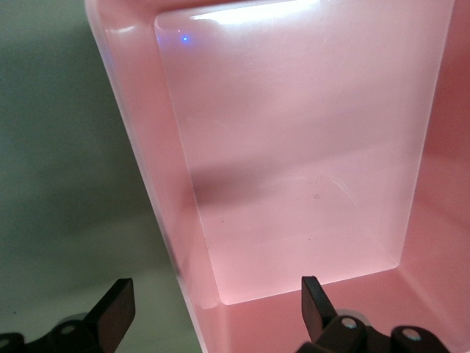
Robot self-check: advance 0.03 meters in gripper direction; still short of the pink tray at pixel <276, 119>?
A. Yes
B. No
A

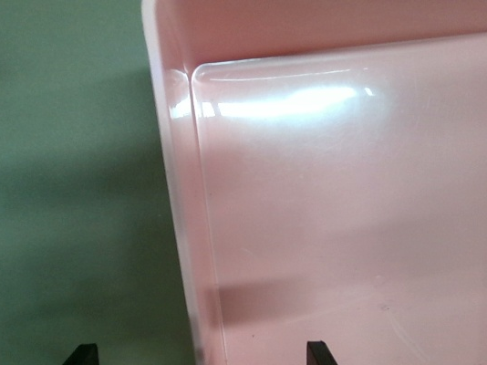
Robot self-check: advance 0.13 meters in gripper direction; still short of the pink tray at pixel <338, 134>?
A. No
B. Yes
A

